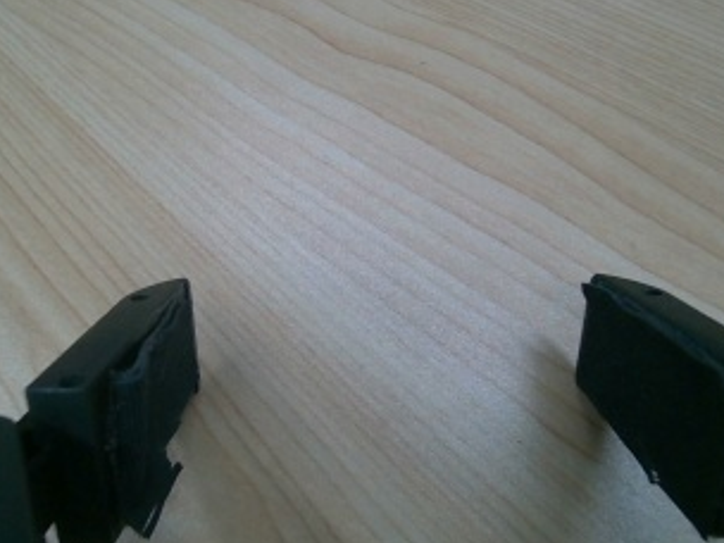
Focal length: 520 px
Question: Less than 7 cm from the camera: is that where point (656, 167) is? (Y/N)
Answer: N

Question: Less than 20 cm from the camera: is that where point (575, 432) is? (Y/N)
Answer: Y

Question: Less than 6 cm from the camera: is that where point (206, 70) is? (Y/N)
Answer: N

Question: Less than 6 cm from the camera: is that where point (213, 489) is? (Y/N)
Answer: N

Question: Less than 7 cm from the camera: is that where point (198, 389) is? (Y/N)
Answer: N

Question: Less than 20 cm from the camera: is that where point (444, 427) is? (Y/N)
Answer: Y

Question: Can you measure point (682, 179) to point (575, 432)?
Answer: 7 cm

